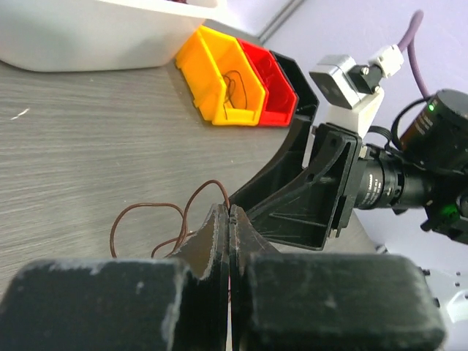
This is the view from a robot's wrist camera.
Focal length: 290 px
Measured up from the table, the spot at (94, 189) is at 0.00 m.
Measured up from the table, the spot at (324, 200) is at 0.20 m.
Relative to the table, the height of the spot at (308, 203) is 0.19 m.
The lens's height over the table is 0.31 m.
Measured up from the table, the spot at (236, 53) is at 0.07 m.
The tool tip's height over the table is 0.21 m.
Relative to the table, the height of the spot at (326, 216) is 0.19 m.
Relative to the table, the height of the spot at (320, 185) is 0.21 m.
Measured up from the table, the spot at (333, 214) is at 0.20 m.
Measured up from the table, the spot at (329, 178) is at 0.21 m.
